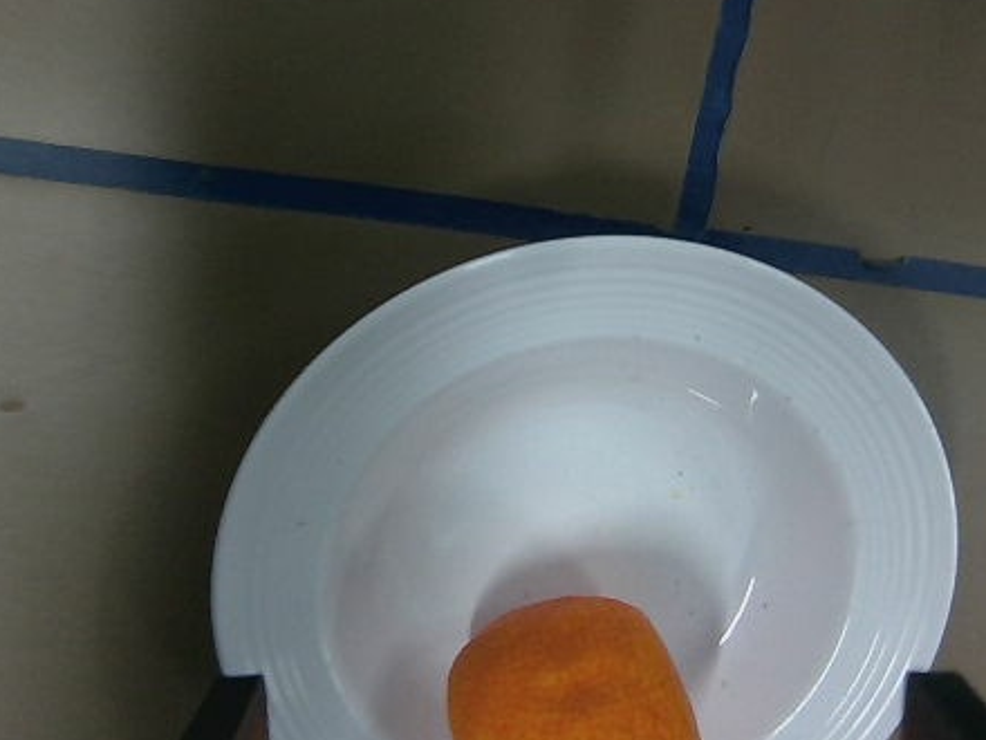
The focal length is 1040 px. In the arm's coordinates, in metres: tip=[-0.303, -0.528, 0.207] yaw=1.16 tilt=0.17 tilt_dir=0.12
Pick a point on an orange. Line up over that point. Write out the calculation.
Orange: at (570, 707)
Going straight down, the gripper lands at: (487, 383)
Offset right in the image: about 0.019 m
Offset up in the image: about -0.084 m
Image right, in the arm's axes = (cos(yaw), sin(yaw)) = (cos(1.16), sin(1.16)) = (0.399, 0.917)
Image up, in the arm's axes = (-sin(yaw), cos(yaw)) = (-0.917, 0.399)
Move = offset right * image right + offset up * image up = 0.019 * (0.399, 0.917) + (-0.084) * (-0.917, 0.399) = (0.085, -0.016) m
Target = tip + move = (-0.303, -0.528) + (0.085, -0.016) = (-0.218, -0.544) m
Distance to move = sqrt(0.085^2 + (-0.016)^2) = 0.086 m
Lined up before the move (within 0.02 m)? 0.086 >= 0.02, so no
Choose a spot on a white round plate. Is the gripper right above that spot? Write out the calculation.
White round plate: at (639, 420)
Going straight down, the gripper lands at: (487, 383)
Offset right in the image: about 0.051 m
Offset up in the image: about -0.019 m
Image right, in the arm's axes = (cos(yaw), sin(yaw)) = (cos(1.16), sin(1.16)) = (0.399, 0.917)
Image up, in the arm's axes = (-sin(yaw), cos(yaw)) = (-0.917, 0.399)
Move = offset right * image right + offset up * image up = 0.051 * (0.399, 0.917) + (-0.019) * (-0.917, 0.399) = (0.038, 0.039) m
Target = tip + move = (-0.303, -0.528) + (0.038, 0.039) = (-0.265, -0.489) m
Distance to move = sqrt(0.038^2 + 0.039^2) = 0.054 m
Lined up (within 0.02 m)? 0.054 >= 0.02, so no
